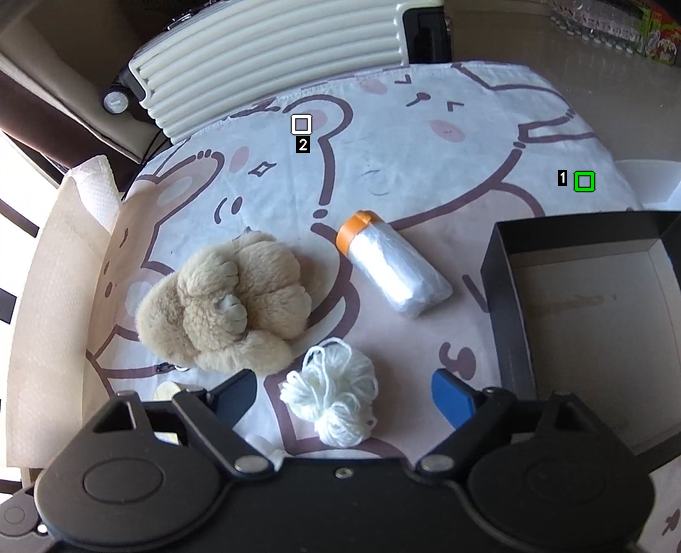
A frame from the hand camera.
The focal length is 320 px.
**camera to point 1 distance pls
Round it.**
10 inches

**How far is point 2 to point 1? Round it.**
14 inches

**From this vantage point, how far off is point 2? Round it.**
15 inches

